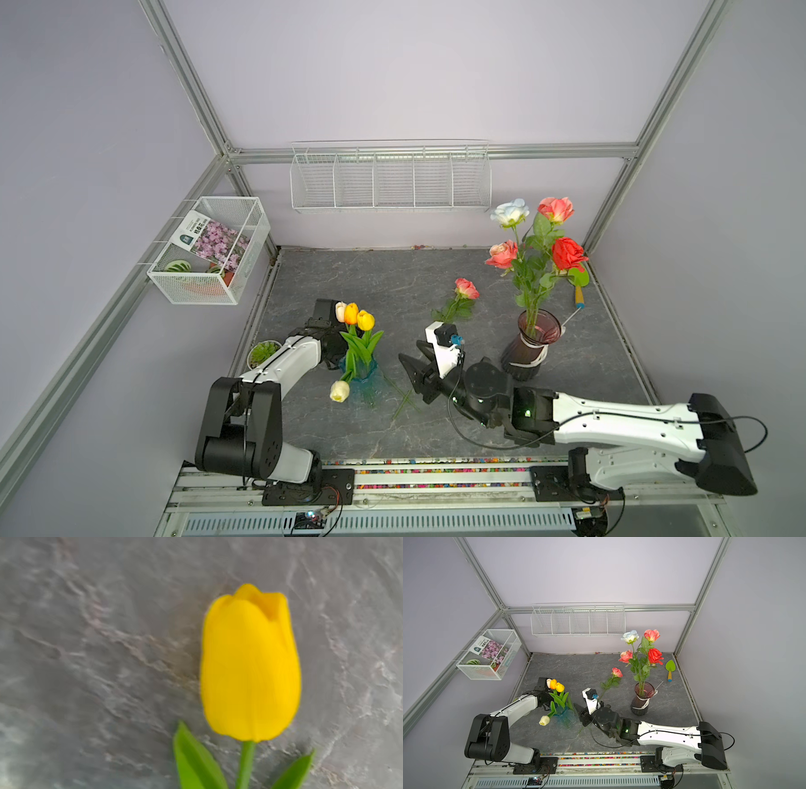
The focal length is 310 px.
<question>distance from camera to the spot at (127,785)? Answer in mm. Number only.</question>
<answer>117</answer>
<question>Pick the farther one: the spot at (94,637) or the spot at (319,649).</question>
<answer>spot at (319,649)</answer>
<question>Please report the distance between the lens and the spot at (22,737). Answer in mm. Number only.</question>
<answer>103</answer>
